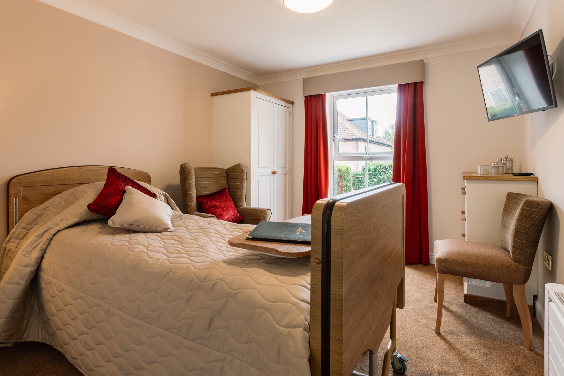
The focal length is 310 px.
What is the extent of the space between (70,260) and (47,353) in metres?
0.67

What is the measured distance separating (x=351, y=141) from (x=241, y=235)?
124 inches

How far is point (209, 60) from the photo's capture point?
3635mm

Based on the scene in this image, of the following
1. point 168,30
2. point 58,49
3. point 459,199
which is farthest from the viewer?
point 459,199

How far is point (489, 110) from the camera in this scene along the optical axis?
9.03 ft

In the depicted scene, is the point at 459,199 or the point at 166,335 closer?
the point at 166,335

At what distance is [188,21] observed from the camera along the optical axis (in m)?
2.72

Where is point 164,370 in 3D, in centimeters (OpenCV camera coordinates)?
(-44, 69, 117)

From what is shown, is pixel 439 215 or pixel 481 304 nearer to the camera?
pixel 481 304

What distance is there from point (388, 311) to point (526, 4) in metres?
2.68

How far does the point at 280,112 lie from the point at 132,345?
336 centimetres

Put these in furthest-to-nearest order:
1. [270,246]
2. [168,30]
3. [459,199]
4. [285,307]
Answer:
[459,199]
[168,30]
[270,246]
[285,307]

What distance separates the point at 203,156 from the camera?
3.69 metres

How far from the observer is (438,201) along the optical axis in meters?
3.54

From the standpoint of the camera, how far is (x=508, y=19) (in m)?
2.75

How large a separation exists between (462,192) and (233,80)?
3.01 meters

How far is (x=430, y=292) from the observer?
2697 millimetres

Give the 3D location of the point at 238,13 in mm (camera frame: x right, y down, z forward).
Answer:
(-363, -1466, 2602)

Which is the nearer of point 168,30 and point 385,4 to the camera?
point 385,4

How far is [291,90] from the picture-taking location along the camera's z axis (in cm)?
438

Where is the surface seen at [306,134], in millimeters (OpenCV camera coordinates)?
(334, -744, 4270)

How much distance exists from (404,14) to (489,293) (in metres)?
2.38

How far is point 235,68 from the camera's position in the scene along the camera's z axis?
4.04m
